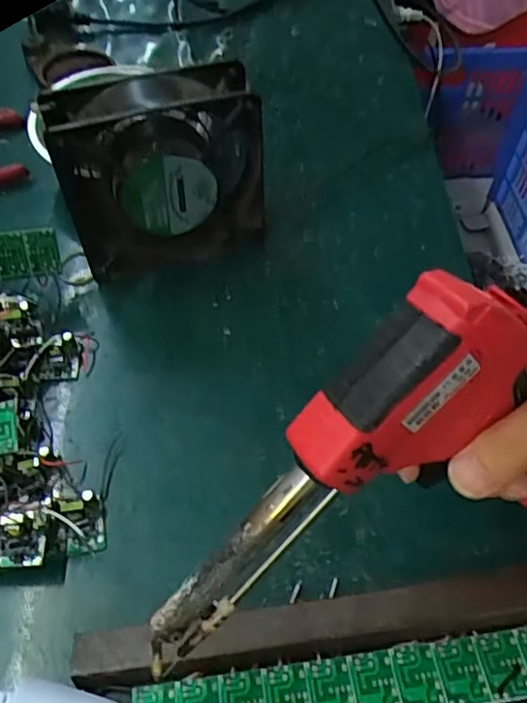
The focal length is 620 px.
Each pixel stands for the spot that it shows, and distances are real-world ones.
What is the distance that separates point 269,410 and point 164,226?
0.441 feet

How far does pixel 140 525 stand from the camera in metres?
0.328

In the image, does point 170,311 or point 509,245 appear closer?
point 170,311

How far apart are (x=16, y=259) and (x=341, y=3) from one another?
0.404m

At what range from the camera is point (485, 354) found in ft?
0.688

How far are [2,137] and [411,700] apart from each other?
49.2cm

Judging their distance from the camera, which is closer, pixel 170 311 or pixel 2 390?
pixel 2 390

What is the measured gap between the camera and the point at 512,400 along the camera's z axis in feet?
0.772

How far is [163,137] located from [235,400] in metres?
0.159

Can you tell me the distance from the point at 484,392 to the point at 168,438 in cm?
18.6

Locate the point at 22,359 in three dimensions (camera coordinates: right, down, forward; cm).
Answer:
(-14.5, 0.5, 37.6)

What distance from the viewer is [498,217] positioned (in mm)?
1368

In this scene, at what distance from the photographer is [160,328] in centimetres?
41.0

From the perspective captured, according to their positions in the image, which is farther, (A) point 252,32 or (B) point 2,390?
(A) point 252,32

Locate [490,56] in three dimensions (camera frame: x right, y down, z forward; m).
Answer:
(0.410, -0.532, 1.132)

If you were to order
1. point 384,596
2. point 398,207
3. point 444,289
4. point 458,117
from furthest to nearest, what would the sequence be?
point 458,117 > point 398,207 > point 384,596 > point 444,289

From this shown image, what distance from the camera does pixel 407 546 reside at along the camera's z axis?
0.317 metres

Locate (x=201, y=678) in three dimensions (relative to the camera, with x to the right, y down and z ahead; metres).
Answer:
(-0.027, 0.144, 0.272)

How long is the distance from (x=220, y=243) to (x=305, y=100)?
19.3 centimetres

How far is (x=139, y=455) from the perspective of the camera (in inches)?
13.58

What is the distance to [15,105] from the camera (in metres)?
0.595

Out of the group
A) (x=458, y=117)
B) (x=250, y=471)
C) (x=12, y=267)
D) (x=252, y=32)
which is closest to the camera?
(x=250, y=471)

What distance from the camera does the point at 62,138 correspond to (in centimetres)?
32.9
